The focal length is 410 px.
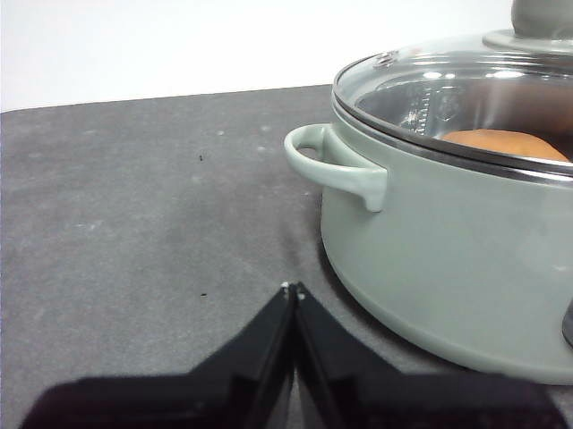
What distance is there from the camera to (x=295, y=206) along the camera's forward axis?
0.402 metres

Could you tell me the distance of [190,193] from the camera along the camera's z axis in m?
0.430

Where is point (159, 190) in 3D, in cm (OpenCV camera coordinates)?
(-14.3, -2.6, 43.7)

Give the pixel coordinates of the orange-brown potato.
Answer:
(501, 144)

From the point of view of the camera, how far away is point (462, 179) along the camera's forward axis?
0.175 meters

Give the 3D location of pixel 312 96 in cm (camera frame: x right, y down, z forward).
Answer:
(3.3, -20.9, 71.0)

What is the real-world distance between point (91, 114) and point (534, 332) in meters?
0.678

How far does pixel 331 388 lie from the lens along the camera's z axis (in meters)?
0.071

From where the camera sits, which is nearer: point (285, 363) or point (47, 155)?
point (285, 363)

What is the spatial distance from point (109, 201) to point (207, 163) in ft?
0.403

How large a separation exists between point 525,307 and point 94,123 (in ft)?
2.048

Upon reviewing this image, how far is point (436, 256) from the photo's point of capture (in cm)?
19.8

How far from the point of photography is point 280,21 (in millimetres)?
714

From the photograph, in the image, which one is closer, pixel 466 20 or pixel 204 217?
pixel 204 217

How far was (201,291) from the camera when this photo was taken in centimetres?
30.4

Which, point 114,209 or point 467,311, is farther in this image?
point 114,209

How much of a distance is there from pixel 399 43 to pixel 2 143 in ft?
2.221

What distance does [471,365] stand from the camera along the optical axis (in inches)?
8.55
